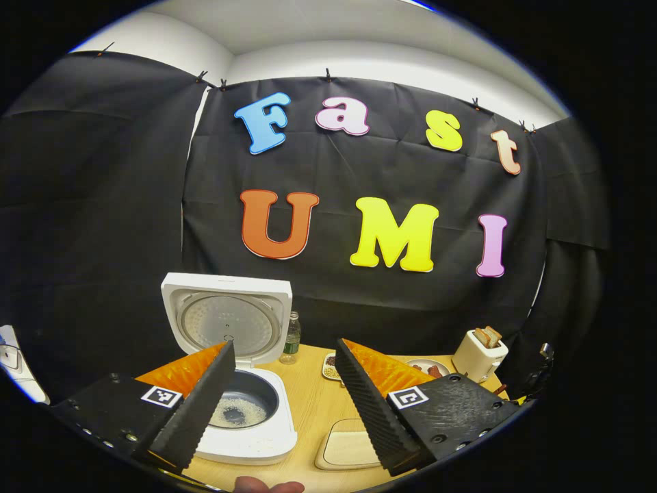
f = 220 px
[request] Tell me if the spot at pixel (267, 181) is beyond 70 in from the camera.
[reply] No
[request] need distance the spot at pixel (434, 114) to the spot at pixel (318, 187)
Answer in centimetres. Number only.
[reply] 65.8
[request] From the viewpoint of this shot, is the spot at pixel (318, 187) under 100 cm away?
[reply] Yes
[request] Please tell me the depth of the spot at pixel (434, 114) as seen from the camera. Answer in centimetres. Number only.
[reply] 69.4
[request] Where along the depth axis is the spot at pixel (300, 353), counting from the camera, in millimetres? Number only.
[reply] 671
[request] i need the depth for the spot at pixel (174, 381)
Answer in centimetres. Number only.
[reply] 6.6
